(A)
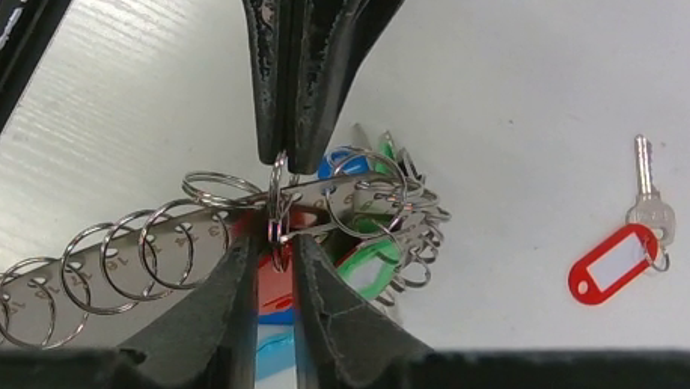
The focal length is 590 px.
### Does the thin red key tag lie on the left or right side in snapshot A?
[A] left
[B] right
[B] right

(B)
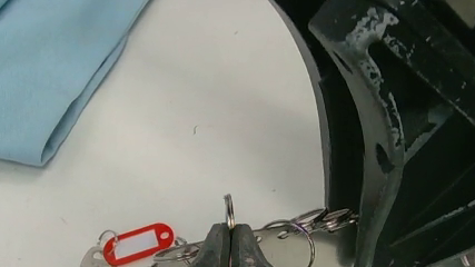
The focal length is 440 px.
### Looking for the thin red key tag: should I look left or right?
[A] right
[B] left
[B] left

